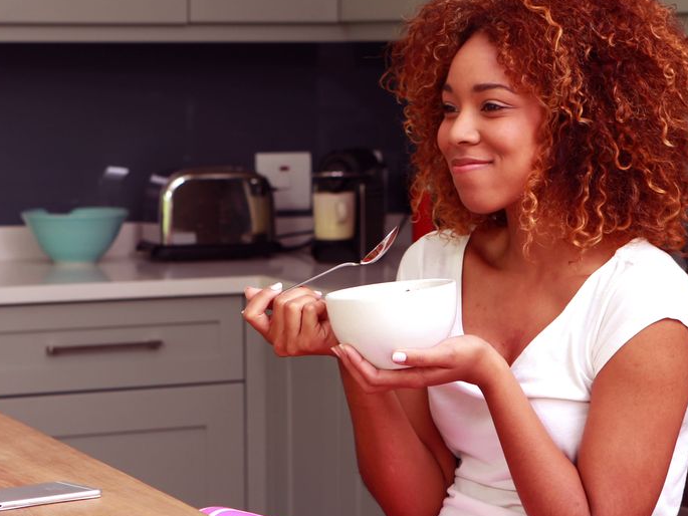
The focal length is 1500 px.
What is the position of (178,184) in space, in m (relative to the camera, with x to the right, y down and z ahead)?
(-0.39, -0.17, 3.51)

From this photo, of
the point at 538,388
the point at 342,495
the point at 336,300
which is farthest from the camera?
the point at 342,495

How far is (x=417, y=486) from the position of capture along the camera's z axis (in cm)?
166

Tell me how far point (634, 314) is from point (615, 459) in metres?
0.15

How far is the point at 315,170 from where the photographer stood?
153 inches

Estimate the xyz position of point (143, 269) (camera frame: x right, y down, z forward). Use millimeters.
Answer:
(-453, 26, 3380)

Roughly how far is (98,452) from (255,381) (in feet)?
1.21

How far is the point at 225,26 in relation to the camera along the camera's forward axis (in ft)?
11.4

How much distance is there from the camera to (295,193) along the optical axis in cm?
386

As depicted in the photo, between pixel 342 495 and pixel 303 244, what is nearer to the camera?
pixel 342 495

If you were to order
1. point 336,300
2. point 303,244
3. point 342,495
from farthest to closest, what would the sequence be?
1. point 303,244
2. point 342,495
3. point 336,300

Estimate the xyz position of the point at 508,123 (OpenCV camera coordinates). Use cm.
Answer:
(17, -14, 155)

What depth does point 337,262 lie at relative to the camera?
11.2ft

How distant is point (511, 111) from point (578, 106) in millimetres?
69

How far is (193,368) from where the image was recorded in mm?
3210

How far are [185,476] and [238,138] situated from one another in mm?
983

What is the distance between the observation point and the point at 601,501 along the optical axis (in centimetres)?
145

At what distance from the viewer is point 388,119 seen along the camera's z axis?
393 centimetres

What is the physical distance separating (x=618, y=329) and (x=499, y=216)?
0.98 feet

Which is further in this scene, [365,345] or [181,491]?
[181,491]

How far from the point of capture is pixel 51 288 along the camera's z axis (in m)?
3.06

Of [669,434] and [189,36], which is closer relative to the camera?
[669,434]

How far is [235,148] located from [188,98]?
0.57 ft
